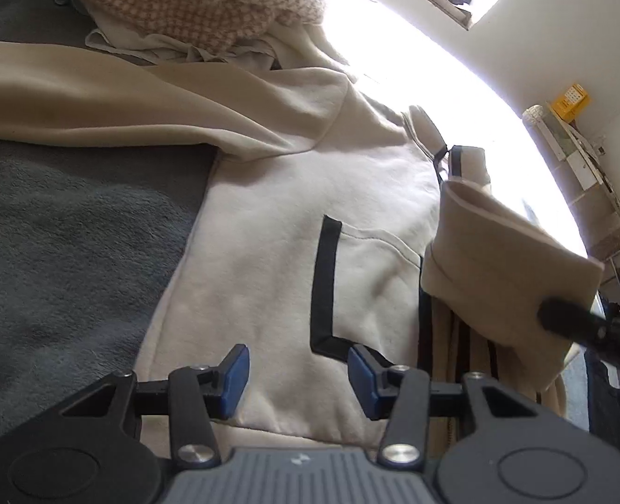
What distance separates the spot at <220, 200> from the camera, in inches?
Depth: 9.1 inches.
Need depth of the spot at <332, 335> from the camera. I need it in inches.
Roughly 8.5 inches from the viewpoint.
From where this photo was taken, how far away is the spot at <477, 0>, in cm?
160.5 centimetres or so.
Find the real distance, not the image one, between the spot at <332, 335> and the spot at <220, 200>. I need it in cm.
I'd say 11.8 centimetres.
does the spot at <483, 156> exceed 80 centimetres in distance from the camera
No.
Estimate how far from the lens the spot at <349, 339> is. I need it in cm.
Its depth is about 21.9 centimetres.
